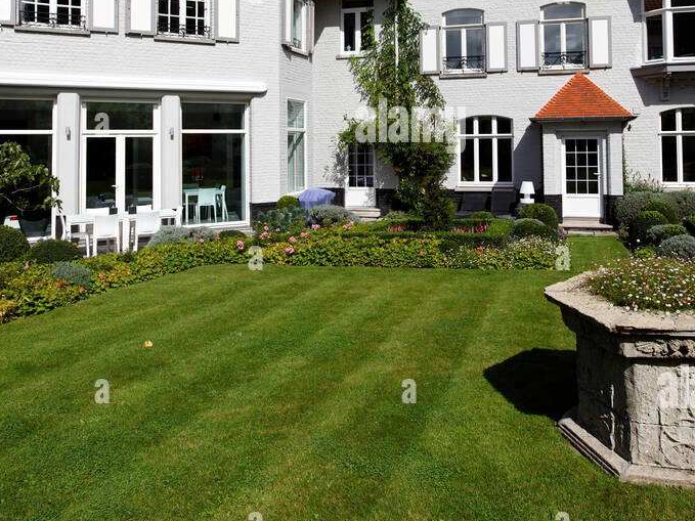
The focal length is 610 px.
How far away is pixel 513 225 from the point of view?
12.9 meters

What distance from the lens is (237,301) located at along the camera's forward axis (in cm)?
917

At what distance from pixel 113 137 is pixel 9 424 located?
9.72m

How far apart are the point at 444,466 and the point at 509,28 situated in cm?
1610

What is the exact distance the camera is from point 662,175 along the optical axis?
54.2ft

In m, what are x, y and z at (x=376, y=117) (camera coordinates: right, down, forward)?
(0.87, -4.31, 17.79)

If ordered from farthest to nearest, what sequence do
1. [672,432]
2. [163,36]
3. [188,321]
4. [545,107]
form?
[545,107] → [163,36] → [188,321] → [672,432]

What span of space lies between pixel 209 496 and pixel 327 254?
25.9 ft

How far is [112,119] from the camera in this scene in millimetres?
13972

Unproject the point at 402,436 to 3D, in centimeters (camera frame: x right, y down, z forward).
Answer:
(45, 133, 493)

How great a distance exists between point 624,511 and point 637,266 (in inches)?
63.2

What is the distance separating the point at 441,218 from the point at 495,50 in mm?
7542

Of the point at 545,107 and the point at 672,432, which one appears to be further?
the point at 545,107

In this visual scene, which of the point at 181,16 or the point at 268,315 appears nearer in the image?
the point at 268,315

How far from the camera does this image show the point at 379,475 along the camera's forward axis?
4.40 m

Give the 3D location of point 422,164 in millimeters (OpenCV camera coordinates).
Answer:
(2177, -2800, 17206)

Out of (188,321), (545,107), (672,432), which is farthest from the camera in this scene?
(545,107)

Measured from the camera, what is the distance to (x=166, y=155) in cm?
1432

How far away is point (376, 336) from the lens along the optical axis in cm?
746

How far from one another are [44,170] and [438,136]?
402 inches

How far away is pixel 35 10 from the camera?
13219mm

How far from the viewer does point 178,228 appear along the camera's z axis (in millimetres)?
13173

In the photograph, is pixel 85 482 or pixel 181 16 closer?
pixel 85 482
